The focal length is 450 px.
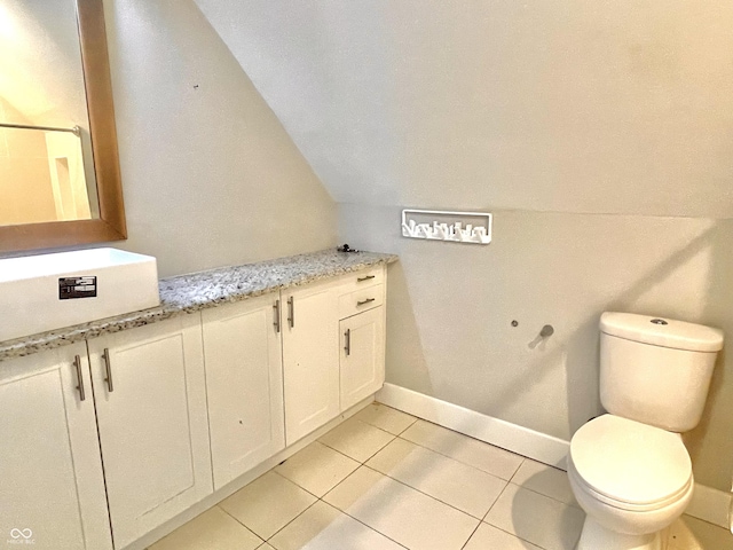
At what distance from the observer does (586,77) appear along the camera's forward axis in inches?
56.5

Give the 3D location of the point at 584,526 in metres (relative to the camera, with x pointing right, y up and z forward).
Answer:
(0.78, -0.90, 1.61)

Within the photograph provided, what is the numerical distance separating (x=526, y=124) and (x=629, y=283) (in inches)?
30.7

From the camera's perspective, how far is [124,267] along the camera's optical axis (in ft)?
4.66

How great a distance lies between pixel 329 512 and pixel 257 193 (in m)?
1.51

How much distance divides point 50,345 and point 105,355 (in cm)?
17

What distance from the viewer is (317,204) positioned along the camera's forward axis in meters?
2.62

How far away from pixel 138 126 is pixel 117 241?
462 millimetres

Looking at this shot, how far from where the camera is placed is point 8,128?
1479mm

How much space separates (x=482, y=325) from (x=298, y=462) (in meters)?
1.12

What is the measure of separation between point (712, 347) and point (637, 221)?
527 millimetres

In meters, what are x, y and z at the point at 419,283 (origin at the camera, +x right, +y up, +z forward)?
(0.29, -0.05, 2.44)

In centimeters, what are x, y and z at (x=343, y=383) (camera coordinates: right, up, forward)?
(-12, -57, 236)

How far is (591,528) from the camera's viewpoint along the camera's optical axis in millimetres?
1556

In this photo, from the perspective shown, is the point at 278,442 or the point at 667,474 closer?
the point at 667,474

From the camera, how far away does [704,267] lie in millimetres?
1682

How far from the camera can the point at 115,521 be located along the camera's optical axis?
4.87 feet

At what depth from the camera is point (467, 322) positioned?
7.57 feet

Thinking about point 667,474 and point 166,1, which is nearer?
point 667,474

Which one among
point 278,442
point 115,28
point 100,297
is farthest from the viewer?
point 278,442

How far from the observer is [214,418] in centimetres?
174

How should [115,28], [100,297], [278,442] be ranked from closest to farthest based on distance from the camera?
[100,297] < [115,28] < [278,442]
